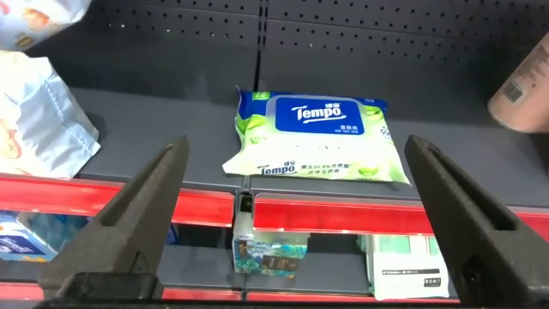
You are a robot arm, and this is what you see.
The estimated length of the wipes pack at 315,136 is 17.2 cm.
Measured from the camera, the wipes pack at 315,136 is 30.0 cm away.
